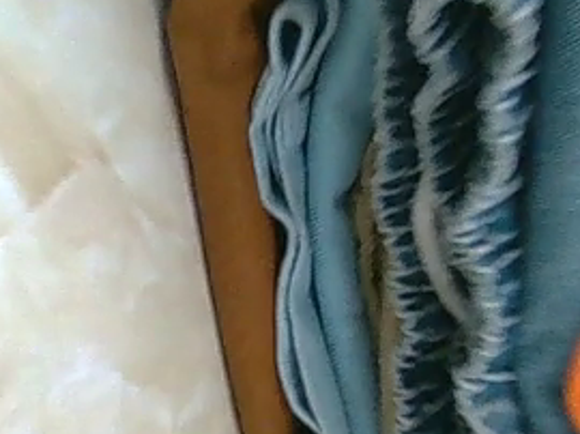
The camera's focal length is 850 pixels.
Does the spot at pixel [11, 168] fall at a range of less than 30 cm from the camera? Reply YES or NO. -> YES
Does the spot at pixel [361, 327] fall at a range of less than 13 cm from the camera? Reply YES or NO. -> NO
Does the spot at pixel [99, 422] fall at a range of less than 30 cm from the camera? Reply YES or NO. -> YES
